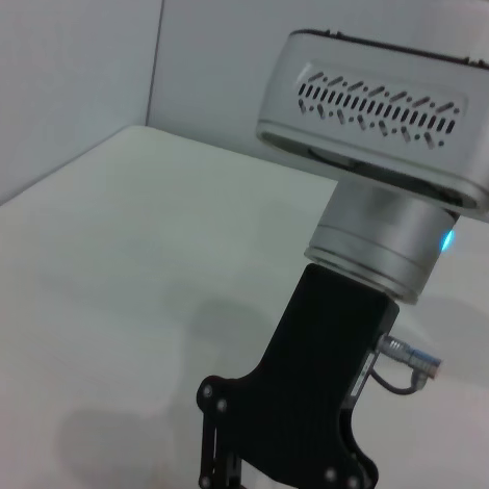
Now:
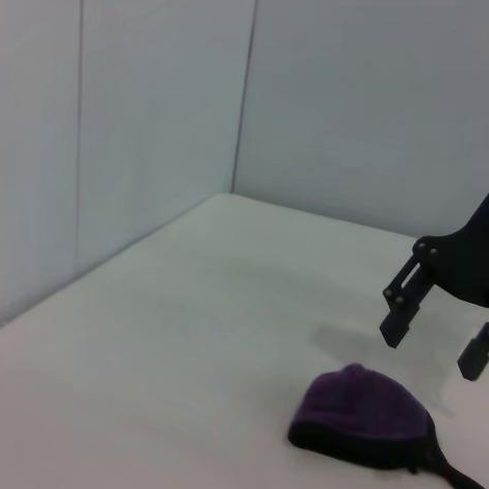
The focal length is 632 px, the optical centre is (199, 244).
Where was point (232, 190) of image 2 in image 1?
[146, 120]
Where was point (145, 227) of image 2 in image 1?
[49, 163]
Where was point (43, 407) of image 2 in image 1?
out of view
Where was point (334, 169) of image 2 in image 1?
[256, 102]
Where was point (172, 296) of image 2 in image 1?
[79, 244]
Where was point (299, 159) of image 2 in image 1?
[219, 90]
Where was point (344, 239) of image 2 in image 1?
[264, 179]
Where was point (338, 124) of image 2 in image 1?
[261, 53]
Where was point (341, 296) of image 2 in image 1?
[260, 242]
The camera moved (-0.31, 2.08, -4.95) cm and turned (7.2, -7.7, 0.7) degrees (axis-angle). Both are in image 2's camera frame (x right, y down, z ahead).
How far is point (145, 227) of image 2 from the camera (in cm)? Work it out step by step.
In image 1: (49, 163)
Lens distortion: small
Without the rotation = (49, 163) rotated by (-7.2, 7.7, -0.7) degrees = (137, 245)
Parallax in y = 245 - 227 = 18 px
Pixels from centre = 245 - 244 = 1 px
Depth = (focal length * move down - pixels from centre * move ahead) / parallax = (632 * 2.08 - 1 * (-4.95)) / 18 = (1314.56 - (-4.95)) / 18 = 1319.51 / 18 = 73.3 cm
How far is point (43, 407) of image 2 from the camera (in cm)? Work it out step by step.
In image 1: out of view, so can't triangulate
Depth ~ 44.7 cm
